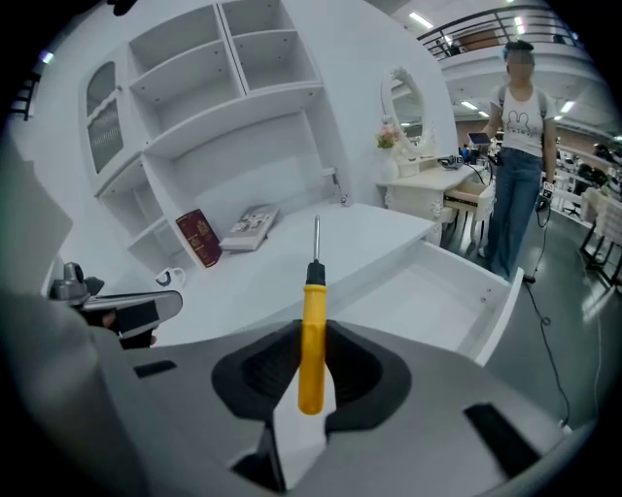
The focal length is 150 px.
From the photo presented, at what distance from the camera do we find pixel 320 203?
804 millimetres

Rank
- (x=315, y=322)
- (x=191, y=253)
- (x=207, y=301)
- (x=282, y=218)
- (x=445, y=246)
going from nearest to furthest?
1. (x=315, y=322)
2. (x=207, y=301)
3. (x=191, y=253)
4. (x=282, y=218)
5. (x=445, y=246)

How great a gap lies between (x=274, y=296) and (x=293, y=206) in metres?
0.61

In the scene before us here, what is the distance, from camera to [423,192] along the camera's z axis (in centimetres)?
67.0

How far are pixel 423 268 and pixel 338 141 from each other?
572 millimetres

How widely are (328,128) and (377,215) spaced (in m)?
0.45

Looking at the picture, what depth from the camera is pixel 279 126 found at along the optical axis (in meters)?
0.61

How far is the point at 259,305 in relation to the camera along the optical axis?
278 millimetres

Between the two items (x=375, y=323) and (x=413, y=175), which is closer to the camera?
(x=375, y=323)

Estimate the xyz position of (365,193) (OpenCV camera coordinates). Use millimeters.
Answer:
(354, -374, 936)

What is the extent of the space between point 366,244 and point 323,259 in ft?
0.38

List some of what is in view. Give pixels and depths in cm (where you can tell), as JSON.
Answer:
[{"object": "screwdriver", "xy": [312, 334], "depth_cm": 9.9}, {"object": "person", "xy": [521, 146]}, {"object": "open white drawer", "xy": [486, 312]}]

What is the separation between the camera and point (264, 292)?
30.8 centimetres

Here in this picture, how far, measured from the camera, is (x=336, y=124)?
18.83 inches

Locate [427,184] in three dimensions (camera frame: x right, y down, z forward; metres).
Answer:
(0.613, -0.345, 0.643)

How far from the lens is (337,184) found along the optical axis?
694 millimetres

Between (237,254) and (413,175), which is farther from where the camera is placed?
(413,175)

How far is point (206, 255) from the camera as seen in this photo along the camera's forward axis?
20.17 inches
